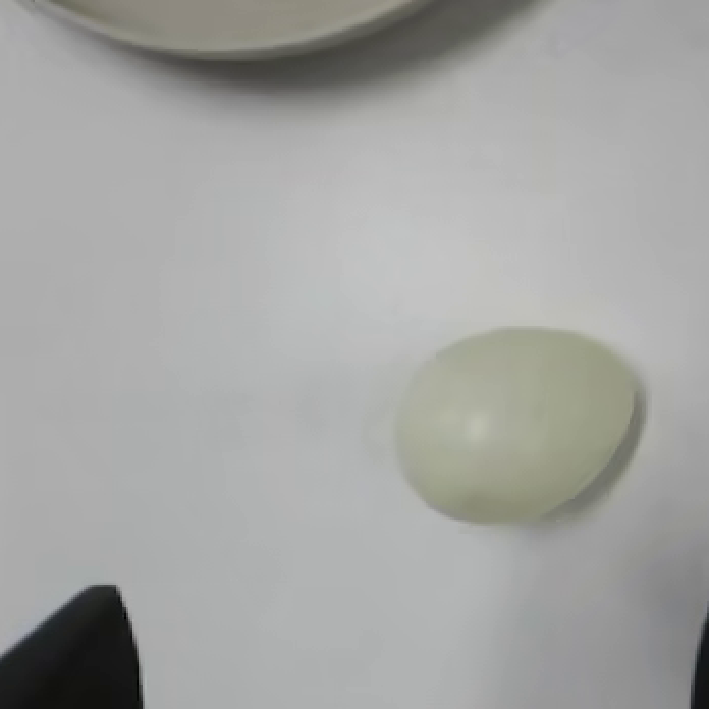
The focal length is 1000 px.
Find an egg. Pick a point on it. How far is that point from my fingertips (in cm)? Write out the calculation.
Where the fingertips would meet: at (420, 661), depth ≈ 12.1 cm
Egg: at (512, 424), depth ≈ 23.3 cm
Ahead = object depth − fingertip depth = 23.3 − 12.1 = 11.2 cm
Right of the fingertips ≈ 2.0 cm
Down from the fingertips ≈ -3.2 cm
Total distance = √(ahead² + right² + down²) = √(11.2² + 2.0² + (-3.2)²) = 11.8 cm
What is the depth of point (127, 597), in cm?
30.1
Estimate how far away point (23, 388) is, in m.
0.302
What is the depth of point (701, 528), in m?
0.240
